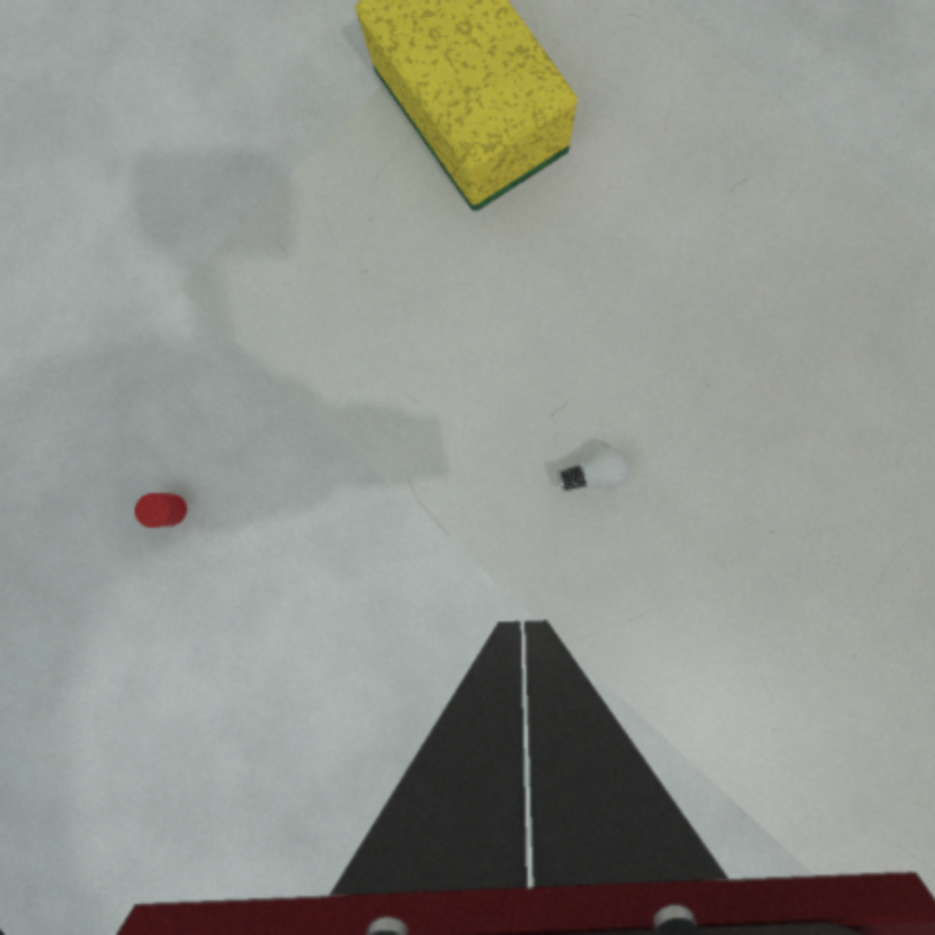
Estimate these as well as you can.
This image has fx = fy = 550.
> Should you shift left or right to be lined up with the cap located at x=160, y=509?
Relative to the end effector, the cap located at x=160, y=509 falls on the left.
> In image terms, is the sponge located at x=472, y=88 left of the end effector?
yes
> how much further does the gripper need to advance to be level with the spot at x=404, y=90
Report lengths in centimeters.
The fingertips would draw level with the spot at x=404, y=90 after a forward move of 17.2 centimeters.
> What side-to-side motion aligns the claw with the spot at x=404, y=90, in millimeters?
Measured left/right from the fingertips, the spot at x=404, y=90 sits 52 millimeters to the left.
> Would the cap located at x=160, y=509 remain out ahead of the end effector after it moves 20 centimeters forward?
no
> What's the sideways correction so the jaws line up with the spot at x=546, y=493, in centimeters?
Taken left-right from the claw, the spot at x=546, y=493 is located 1.4 centimeters to the right.
